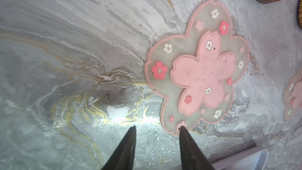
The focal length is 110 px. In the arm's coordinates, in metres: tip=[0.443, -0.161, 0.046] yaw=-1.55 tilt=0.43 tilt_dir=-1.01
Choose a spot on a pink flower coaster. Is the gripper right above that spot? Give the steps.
Pink flower coaster: pixel (198, 71)
Where the gripper would land: (145, 110)
Gap right in the picture: about 0.067 m
Gap up in the picture: about 0.037 m
Picture right, in the arm's axes = (cos(yaw), sin(yaw)) = (cos(-1.55), sin(-1.55)) = (0.021, -1.000)
Picture up, in the arm's axes = (-sin(yaw), cos(yaw)) = (1.000, 0.021)
Move = gap right * picture right + gap up * picture up = 0.067 * (0.021, -1.000) + 0.037 * (1.000, 0.021) = (0.038, -0.066) m
Goal = tip + move = (0.443, -0.161) + (0.038, -0.066) = (0.481, -0.227) m
Distance to move = sqrt(0.038^2 + (-0.066)^2) = 0.076 m
Lined up (within 0.02 m)? 0.076 >= 0.02, so no
